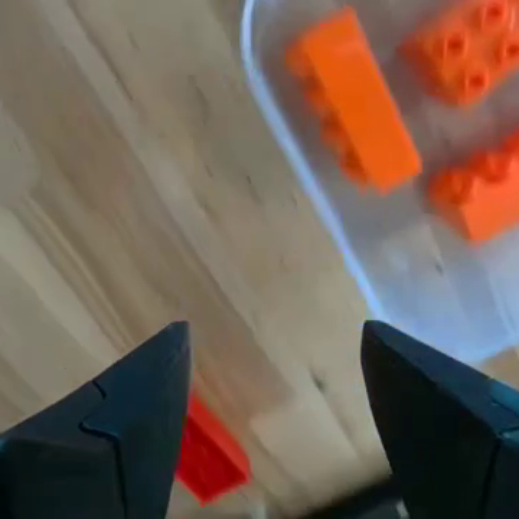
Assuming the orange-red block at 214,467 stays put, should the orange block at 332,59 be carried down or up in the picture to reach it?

down

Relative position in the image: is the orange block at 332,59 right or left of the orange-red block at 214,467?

right

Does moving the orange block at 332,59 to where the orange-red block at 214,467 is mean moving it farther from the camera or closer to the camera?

farther

